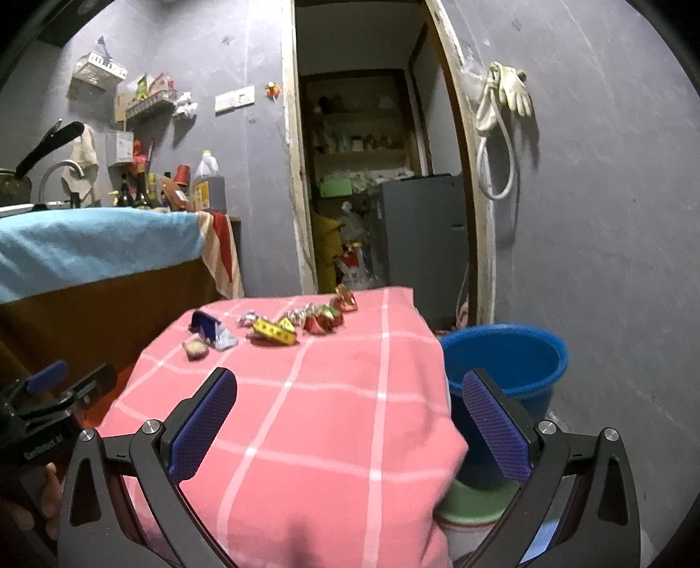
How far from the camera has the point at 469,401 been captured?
0.101m

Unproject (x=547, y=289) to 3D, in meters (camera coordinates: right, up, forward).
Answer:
(0.687, 0.009, 0.741)

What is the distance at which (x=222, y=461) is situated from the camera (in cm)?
17.2

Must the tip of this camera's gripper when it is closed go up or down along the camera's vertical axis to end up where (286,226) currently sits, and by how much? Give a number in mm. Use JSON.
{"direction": "up", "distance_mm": 274}

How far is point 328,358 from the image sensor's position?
0.321 m

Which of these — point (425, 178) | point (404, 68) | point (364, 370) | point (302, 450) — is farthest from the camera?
point (404, 68)

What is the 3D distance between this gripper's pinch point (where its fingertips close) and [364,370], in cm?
17.9

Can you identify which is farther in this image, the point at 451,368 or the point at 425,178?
the point at 425,178

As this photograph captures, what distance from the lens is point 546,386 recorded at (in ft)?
0.948

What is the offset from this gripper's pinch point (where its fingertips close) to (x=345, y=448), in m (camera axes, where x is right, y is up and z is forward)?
(-0.003, -0.096, 0.071)

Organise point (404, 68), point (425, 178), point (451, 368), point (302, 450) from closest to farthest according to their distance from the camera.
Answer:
point (302, 450)
point (451, 368)
point (425, 178)
point (404, 68)

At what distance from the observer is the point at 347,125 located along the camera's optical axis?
1.986m

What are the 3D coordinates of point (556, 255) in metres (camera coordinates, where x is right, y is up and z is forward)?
(0.674, 0.117, 0.669)

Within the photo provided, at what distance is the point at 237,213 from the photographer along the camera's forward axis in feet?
3.012

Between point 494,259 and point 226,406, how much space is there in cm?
108.6

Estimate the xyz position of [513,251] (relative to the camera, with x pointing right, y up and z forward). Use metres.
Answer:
(0.675, 0.161, 0.936)

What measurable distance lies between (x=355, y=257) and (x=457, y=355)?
4.652 feet

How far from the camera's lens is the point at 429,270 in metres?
1.353

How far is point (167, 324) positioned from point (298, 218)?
60.2 cm

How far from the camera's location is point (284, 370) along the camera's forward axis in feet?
1.010

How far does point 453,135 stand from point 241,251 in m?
1.376

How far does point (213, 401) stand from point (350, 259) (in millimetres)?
1818

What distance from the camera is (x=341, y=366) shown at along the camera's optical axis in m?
0.305

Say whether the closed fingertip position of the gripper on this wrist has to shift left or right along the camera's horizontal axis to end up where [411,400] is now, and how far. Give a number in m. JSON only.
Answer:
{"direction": "right", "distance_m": 0.066}

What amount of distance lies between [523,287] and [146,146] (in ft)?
5.650

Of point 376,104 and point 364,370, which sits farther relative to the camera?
point 376,104

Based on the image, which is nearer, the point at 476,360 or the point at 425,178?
the point at 476,360
